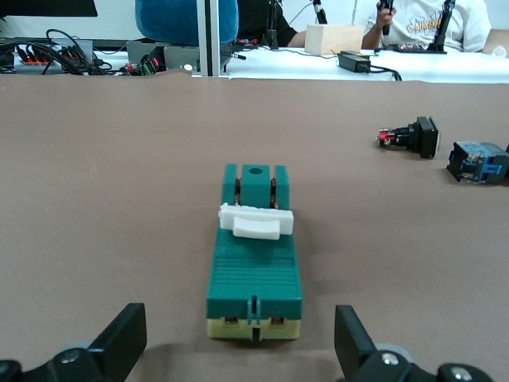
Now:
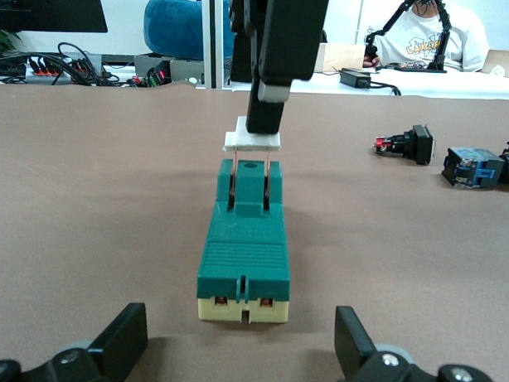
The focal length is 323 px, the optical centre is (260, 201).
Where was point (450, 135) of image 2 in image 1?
[453, 124]
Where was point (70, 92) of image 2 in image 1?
[61, 82]
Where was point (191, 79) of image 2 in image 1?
[186, 67]
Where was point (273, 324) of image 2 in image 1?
[284, 340]
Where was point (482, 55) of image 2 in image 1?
[483, 34]
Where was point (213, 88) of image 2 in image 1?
[209, 76]
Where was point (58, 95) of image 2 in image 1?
[49, 86]
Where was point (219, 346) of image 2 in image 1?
[230, 367]
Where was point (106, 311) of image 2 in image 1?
hidden
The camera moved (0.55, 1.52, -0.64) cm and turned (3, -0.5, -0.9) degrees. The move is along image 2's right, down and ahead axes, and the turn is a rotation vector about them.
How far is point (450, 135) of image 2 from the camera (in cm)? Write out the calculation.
Same point in image 1: (453, 124)
Lens distortion: small
Corrected for the turn = (453, 124) rotated by (-3, 0.5, 0.9) degrees = (456, 144)
Parallax in y = 144 - 135 = 9 px, too small to triangulate
Depth by eye ~ 47.0 cm
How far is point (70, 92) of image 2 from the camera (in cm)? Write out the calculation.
Same point in image 1: (61, 82)
Lens distortion: small
Corrected for the turn = (61, 82) rotated by (-3, 0.5, 0.9) degrees = (70, 98)
Parallax in y = 98 - 92 = 6 px, too small to triangulate
Depth by eye ~ 63.3 cm
